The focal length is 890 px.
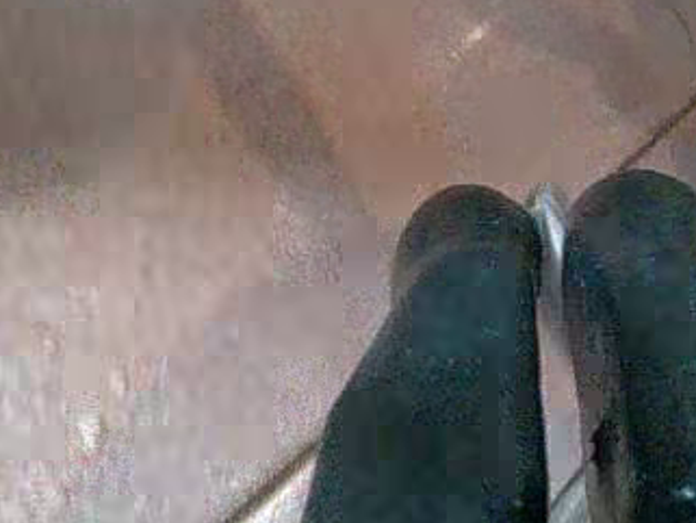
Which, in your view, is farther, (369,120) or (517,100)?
(517,100)

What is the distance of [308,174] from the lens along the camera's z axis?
155 mm

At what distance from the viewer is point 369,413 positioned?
67 millimetres

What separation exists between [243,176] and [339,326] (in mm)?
29

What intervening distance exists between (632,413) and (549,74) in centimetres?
15.8

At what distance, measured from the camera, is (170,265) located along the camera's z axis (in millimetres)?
134

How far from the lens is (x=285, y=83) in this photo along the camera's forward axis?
15.8 cm

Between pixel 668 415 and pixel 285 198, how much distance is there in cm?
9.8

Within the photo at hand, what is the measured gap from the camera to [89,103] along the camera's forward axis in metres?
0.136

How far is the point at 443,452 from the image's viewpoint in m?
0.062

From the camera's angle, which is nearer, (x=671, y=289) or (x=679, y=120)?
(x=671, y=289)

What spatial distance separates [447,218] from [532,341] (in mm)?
25

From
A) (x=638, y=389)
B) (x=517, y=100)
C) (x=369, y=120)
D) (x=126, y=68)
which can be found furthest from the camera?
(x=517, y=100)

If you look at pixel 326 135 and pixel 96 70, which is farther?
pixel 326 135

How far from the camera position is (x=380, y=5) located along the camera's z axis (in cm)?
18.0

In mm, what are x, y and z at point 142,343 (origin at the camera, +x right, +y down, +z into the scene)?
(-28, 11, 128)

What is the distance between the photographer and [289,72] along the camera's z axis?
0.525 ft

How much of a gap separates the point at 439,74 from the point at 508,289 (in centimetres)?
11.4

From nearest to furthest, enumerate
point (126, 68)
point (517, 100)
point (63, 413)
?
point (63, 413)
point (126, 68)
point (517, 100)

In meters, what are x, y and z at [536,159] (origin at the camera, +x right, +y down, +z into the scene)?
(0.042, -0.023, 0.192)

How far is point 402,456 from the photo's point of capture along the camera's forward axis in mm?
62

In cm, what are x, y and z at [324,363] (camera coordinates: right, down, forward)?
(-0.3, 1.6, 14.3)

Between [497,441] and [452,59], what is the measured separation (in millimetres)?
138
